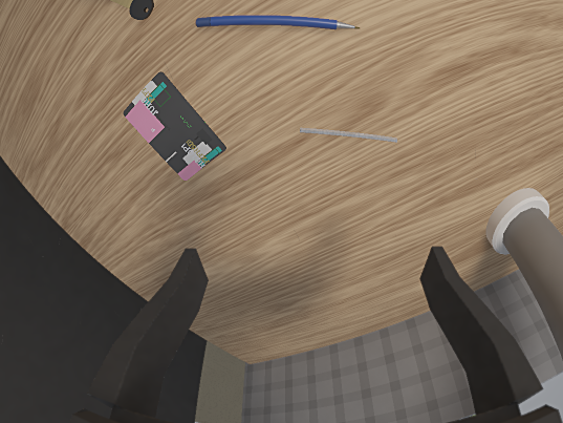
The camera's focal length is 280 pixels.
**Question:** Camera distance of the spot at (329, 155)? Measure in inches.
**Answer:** 9 in

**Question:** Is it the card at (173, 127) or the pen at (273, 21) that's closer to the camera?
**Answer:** the pen

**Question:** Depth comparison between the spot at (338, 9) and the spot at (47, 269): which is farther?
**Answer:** the spot at (47, 269)

